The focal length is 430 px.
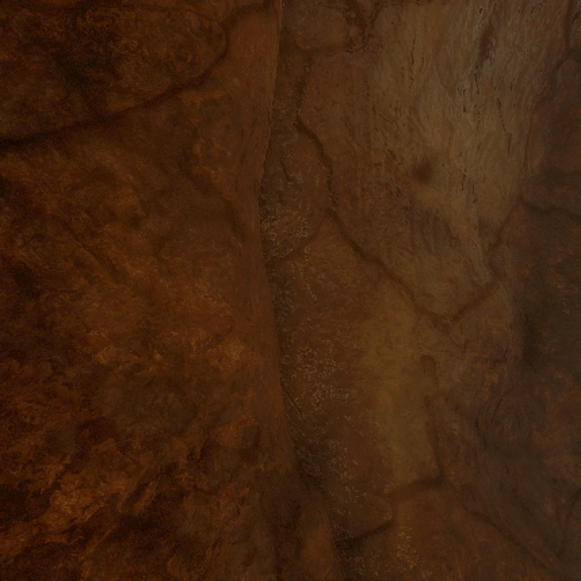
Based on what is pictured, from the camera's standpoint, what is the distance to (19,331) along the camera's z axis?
1.30 metres

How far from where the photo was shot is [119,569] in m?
1.42

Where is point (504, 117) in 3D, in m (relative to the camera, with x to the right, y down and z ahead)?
(1.77, -1.45, 3.79)

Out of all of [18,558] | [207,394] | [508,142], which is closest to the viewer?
[18,558]

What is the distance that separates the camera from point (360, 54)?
2570mm

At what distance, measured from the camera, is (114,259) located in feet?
5.14

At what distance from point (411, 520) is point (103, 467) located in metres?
1.75

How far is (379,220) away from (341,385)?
3.51 feet

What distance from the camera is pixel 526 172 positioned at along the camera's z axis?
4.27m

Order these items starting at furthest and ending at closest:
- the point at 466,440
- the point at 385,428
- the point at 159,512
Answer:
the point at 466,440 > the point at 385,428 > the point at 159,512

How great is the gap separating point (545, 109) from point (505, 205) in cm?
92

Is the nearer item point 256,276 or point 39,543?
point 39,543

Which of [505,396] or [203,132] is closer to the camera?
[203,132]

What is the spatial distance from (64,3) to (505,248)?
3.84m

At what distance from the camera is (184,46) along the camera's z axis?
1.76m

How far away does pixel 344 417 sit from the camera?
2611 millimetres

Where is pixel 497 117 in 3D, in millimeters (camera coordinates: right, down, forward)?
(1693, -1433, 3731)

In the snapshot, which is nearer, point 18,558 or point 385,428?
point 18,558

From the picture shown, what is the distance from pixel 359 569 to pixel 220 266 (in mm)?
1830

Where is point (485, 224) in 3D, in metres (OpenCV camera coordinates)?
(1.68, -0.58, 3.94)

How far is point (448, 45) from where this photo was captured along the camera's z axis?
2.91 m

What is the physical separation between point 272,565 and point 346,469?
2.80ft

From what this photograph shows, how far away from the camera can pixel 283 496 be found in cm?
200
